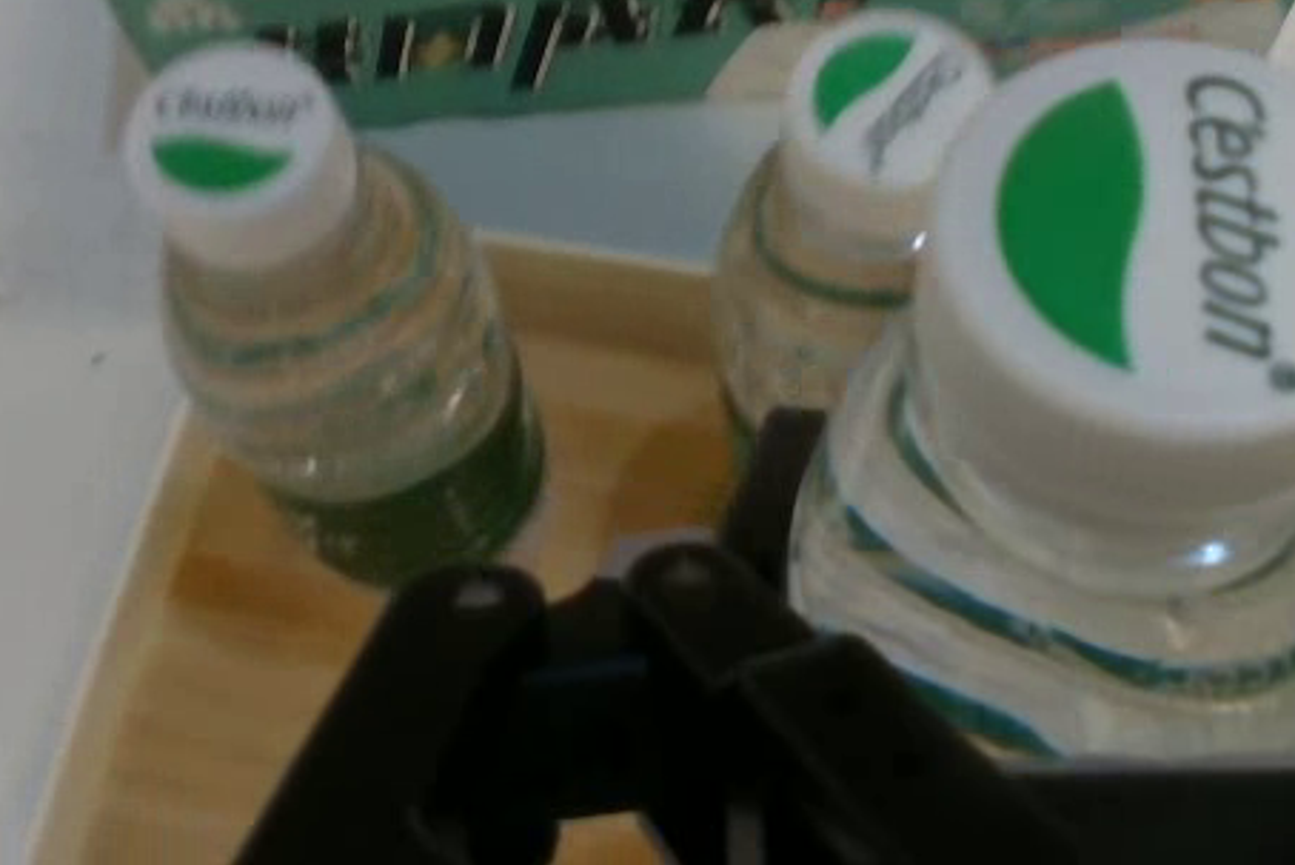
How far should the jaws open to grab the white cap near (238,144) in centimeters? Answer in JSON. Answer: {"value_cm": 3.1}
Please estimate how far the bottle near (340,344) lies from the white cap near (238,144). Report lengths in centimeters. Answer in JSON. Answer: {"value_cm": 4.7}
